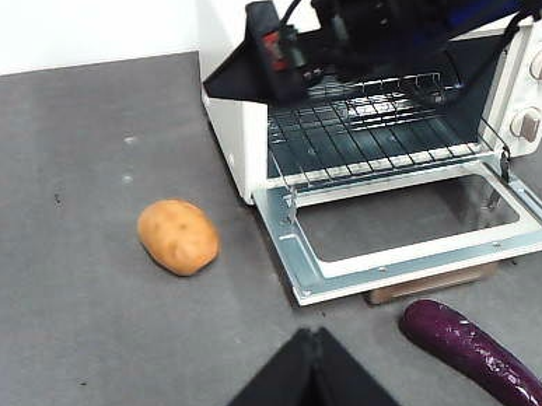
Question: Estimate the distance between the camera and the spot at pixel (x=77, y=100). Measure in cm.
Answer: 84.4 centimetres

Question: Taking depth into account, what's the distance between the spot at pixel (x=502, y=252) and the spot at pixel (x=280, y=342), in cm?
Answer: 22.3 centimetres

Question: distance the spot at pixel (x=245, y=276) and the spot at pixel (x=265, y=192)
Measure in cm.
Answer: 9.2 centimetres

